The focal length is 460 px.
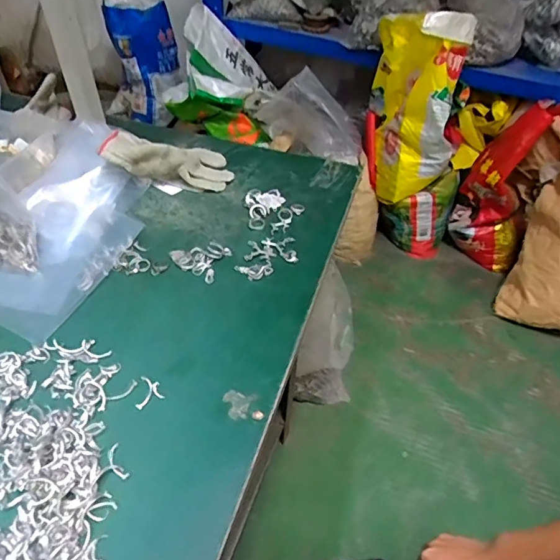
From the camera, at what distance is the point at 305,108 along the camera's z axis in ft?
5.304

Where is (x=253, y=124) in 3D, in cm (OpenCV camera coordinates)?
(-9.5, -57.4, 171.1)

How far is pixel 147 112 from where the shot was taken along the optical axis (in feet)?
7.174

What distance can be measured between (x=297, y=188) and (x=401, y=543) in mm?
815

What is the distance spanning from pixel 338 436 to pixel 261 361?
74.6 cm

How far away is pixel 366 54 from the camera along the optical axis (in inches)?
66.29

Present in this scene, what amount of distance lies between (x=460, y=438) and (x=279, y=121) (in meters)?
1.252

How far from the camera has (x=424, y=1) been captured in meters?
1.538

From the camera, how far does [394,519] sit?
1.026 m

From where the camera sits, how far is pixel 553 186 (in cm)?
144.6

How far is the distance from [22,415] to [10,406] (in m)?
0.018

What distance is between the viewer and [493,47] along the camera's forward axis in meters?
1.511

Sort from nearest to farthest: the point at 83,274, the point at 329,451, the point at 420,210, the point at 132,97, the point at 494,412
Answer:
the point at 83,274, the point at 329,451, the point at 494,412, the point at 420,210, the point at 132,97

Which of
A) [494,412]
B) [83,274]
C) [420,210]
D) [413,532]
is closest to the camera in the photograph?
[83,274]

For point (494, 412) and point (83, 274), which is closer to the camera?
point (83, 274)

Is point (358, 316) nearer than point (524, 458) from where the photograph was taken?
No

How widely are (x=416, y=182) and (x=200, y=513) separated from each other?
1381 mm

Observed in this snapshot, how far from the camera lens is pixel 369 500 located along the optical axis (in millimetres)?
1054

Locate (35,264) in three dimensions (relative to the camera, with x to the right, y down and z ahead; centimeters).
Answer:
(-30.9, -1.8, 59.0)

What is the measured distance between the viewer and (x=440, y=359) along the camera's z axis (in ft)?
4.467

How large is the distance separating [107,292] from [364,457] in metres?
0.830

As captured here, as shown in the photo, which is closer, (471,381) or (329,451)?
(329,451)

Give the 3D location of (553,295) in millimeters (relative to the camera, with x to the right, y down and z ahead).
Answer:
(840, 48, 1363)
